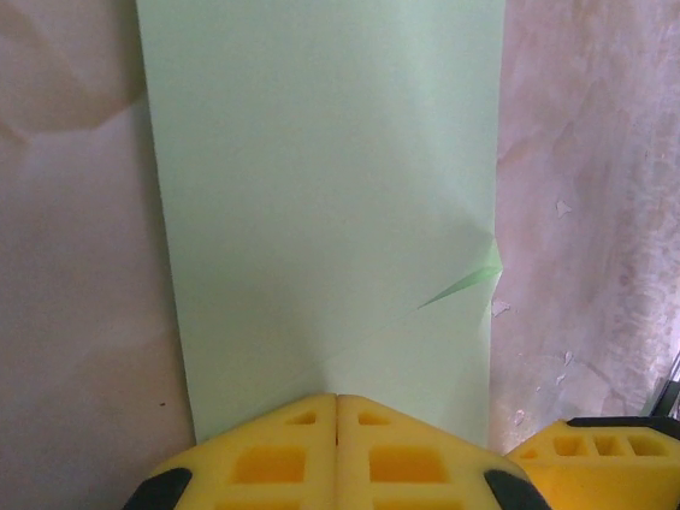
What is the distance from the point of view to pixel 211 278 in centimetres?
7.2

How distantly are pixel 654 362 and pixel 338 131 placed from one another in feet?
1.251

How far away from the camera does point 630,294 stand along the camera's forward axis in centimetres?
27.0

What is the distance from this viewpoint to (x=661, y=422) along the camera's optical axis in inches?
6.64

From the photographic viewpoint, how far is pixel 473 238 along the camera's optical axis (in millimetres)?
129

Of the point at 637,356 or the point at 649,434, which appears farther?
the point at 637,356

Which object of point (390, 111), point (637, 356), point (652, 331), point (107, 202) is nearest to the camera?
point (107, 202)

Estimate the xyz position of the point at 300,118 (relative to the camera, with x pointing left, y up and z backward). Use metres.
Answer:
(0.007, 0.023, -0.080)

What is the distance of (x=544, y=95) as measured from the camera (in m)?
0.147

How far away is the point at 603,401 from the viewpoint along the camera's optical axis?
26.6cm

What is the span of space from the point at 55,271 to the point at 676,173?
1.201 feet

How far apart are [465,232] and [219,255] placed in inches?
2.91

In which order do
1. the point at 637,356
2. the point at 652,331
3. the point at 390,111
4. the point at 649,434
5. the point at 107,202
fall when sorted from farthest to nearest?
the point at 652,331, the point at 637,356, the point at 649,434, the point at 390,111, the point at 107,202

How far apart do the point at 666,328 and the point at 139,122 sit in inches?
16.96

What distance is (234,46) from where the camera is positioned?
0.224 ft

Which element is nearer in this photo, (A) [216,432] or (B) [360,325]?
(A) [216,432]

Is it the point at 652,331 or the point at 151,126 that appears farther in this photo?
the point at 652,331

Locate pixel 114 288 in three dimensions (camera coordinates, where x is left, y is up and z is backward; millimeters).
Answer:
(30, -4, -62)

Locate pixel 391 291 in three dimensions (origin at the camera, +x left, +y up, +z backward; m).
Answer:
(-0.011, -0.008, -0.106)

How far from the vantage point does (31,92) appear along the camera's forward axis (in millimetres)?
51

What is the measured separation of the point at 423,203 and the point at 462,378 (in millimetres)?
58

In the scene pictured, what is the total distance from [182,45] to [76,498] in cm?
6.3

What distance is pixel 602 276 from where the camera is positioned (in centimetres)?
22.4
